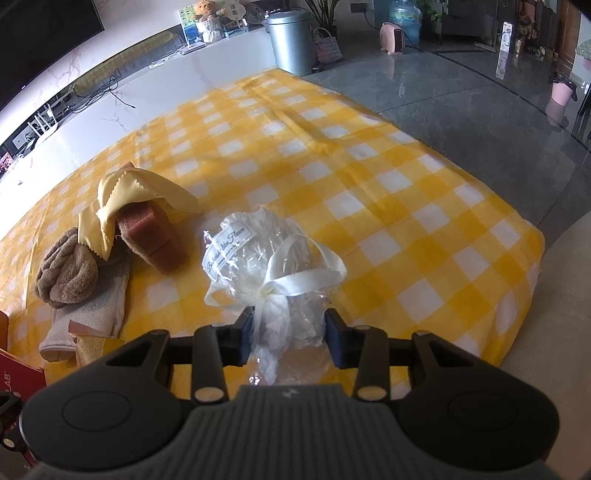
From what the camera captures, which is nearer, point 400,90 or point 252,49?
point 400,90

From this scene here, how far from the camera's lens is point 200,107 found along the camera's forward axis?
42.6 cm

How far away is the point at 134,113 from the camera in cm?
125.7

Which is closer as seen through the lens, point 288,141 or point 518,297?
point 518,297

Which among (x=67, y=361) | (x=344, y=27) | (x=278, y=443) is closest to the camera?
(x=278, y=443)

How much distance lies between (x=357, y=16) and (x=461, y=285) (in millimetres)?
2377

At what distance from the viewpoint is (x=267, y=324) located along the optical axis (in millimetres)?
118

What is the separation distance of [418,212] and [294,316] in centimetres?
17.4

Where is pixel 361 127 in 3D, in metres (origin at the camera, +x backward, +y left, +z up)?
(-0.316, -0.088, 0.153)

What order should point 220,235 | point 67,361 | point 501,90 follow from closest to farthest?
1. point 220,235
2. point 67,361
3. point 501,90

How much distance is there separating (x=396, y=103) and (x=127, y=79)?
4.759 ft

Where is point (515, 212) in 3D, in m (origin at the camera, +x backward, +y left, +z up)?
(-0.217, -0.232, 0.038)

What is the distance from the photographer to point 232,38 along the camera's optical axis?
1.22 meters

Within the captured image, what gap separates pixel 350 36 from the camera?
1.69 metres

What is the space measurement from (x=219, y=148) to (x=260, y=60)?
58.14 inches

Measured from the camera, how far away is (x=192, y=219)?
0.27 meters

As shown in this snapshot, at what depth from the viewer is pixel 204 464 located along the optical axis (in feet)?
0.13

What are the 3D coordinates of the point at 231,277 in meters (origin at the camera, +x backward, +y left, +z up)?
(-0.136, 0.030, -0.014)

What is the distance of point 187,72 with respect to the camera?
4.087 feet

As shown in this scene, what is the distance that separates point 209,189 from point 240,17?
1.65 meters

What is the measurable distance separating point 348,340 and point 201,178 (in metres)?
0.27

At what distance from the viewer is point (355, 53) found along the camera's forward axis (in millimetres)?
1539
